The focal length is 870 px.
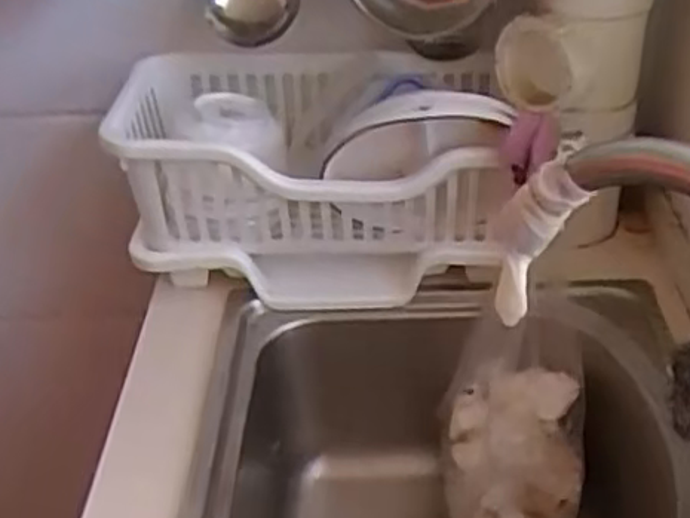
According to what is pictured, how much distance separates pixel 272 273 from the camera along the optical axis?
0.909 m

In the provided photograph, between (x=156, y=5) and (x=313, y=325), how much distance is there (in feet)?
1.325

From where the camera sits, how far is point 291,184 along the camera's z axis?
0.821 m

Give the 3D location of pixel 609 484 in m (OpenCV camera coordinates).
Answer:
(0.267, 0.228, 0.848)

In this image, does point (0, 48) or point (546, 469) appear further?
point (0, 48)

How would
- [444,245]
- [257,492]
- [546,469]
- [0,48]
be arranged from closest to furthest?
[546,469] → [444,245] → [257,492] → [0,48]

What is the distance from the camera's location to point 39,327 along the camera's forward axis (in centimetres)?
129.0

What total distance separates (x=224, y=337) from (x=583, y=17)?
47.4 centimetres

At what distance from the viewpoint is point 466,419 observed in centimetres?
88.4

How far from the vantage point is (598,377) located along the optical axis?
833 millimetres

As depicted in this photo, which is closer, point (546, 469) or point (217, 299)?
point (546, 469)

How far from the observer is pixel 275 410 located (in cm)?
93.8

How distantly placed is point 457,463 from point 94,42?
2.184 feet

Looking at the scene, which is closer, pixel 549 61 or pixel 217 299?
pixel 549 61

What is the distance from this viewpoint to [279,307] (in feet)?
2.977

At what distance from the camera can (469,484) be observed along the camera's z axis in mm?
831

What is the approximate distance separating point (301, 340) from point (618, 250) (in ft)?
1.215

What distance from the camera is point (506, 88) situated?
906 millimetres

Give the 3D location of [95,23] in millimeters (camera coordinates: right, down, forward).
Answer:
(-290, -276, 1084)

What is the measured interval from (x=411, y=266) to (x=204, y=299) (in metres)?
0.222

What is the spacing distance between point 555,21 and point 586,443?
1.370ft

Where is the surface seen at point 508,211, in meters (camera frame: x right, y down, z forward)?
(0.097, -0.028, 0.512)

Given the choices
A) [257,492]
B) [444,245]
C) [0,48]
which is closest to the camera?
[444,245]
